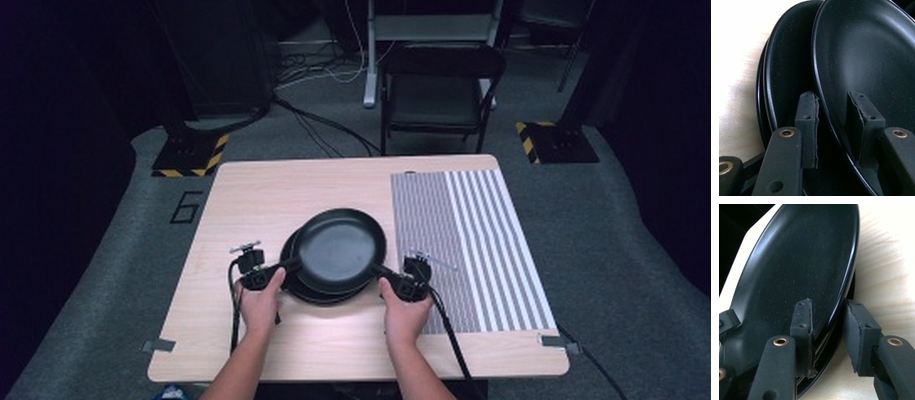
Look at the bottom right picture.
Q: Find the distance between the top pan at (803, 261) and the spot at (881, 367). [centimetres] Number only.
A: 14.2
Q: Which of the top pan at (803, 261) and the spot at (757, 229) is the camera farther from?
A: spot at (757, 229)
Q: distance camera the spot at (770, 321)
[centimetres] Number only.
A: 19.7
Q: whats closer to the camera the spot at (826, 342) or the spot at (795, 362)
A: spot at (795, 362)
Q: Tell me how far into the scene the spot at (854, 350) sits, measured from the camera. [centimetres] Number only.
A: 7.8
